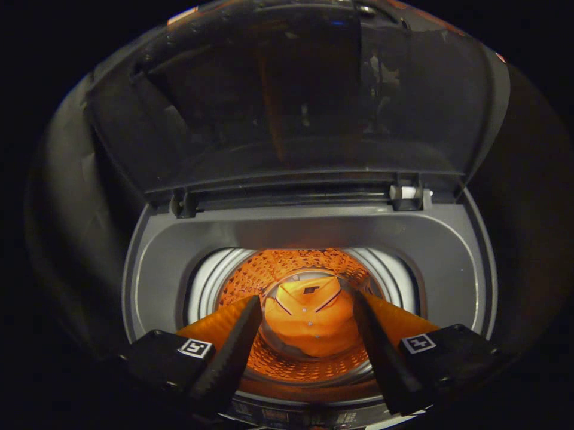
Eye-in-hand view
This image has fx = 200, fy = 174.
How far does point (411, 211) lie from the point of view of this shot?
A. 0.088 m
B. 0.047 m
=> A.
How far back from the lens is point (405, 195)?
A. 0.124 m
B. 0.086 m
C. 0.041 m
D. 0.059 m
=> B.
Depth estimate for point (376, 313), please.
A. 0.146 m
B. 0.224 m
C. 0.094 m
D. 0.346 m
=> C.
